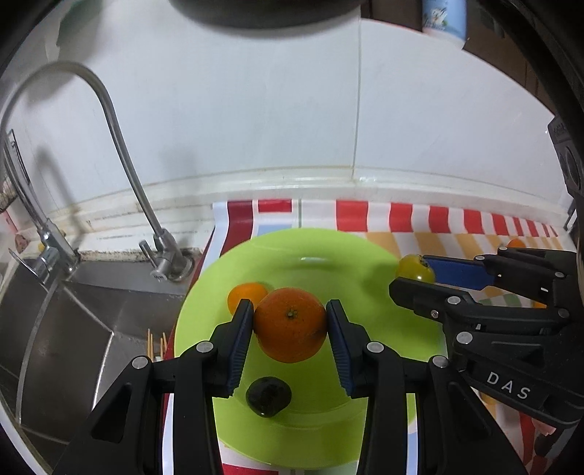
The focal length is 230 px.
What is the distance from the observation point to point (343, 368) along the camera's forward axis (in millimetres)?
75

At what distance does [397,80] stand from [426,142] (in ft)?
0.291

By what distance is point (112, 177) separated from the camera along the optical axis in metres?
0.258

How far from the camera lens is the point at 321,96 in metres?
0.195

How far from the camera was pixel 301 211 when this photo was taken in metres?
0.274

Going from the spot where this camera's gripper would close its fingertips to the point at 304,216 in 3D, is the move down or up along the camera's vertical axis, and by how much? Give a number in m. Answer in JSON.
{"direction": "up", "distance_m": 0.074}

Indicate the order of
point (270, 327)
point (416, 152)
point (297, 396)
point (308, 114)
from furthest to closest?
point (416, 152), point (308, 114), point (297, 396), point (270, 327)

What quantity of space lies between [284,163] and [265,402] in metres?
0.244

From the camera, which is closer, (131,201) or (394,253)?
(394,253)

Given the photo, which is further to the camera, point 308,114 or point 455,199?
point 455,199

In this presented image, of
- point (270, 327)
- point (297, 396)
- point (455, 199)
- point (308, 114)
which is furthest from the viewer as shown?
point (455, 199)

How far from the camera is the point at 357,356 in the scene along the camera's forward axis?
72 millimetres

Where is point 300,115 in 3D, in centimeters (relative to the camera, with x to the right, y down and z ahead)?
(1.2, -14.4, 21.2)

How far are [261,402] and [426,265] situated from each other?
0.136 m

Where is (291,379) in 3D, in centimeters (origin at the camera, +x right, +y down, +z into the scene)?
(0.1, 9.9, 14.9)

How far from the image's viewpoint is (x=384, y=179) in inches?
10.37

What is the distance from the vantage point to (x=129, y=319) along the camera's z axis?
0.297 metres

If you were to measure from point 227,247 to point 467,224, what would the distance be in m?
0.344

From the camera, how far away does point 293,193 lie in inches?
10.54

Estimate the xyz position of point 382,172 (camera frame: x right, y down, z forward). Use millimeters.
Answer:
(119, -97, 258)

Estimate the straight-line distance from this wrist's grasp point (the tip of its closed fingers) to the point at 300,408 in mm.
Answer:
81

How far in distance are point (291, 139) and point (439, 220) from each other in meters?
0.227

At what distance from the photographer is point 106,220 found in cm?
29.7

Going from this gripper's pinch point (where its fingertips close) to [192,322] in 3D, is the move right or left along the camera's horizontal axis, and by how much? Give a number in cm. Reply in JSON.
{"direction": "left", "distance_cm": 8.2}

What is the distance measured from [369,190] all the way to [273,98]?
0.522ft

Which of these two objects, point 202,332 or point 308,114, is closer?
point 202,332

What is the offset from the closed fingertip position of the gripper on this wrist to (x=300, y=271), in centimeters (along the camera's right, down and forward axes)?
(1.1, -1.2, 8.8)
